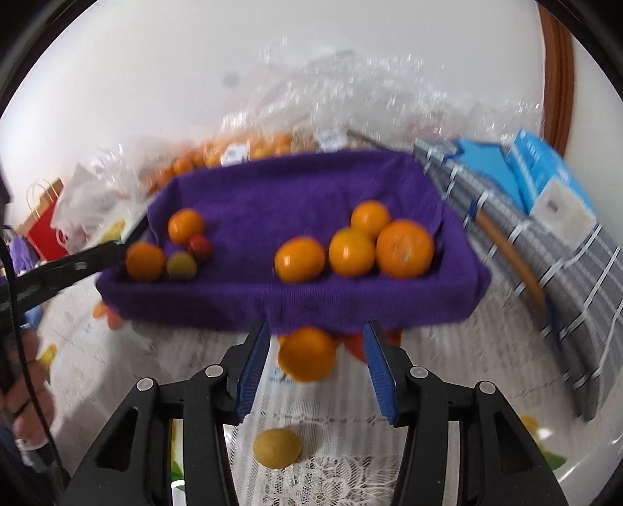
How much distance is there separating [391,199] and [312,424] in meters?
0.212

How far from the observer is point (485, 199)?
0.159m

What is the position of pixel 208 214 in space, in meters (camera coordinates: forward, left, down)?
(0.264, 0.130, -0.061)

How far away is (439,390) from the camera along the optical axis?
6.4 cm

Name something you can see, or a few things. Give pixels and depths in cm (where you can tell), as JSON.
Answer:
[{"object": "red paper bag", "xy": [44, 225]}, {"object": "brownish-green fruit", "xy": [277, 447], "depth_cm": 9.5}, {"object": "towel", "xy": [295, 194], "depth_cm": 26.6}, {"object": "grey plaid cloth", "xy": [545, 253]}, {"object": "orange", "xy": [307, 353], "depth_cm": 12.1}]

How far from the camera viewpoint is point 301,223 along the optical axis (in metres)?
0.227

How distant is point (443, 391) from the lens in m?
0.063

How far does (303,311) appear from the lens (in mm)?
138

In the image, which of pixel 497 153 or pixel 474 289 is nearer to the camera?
pixel 474 289

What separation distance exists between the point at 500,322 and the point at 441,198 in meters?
0.113

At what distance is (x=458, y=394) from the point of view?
6.5 centimetres

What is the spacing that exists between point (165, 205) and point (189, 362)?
0.704 feet

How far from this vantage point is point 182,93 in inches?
13.41

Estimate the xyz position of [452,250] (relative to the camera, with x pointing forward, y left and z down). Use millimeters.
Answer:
(150, -97, -10)

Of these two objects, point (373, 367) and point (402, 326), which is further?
point (402, 326)

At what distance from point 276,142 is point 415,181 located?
225 mm

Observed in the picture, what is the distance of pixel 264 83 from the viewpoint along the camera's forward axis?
33.1 centimetres

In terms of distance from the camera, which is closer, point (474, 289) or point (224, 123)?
point (474, 289)
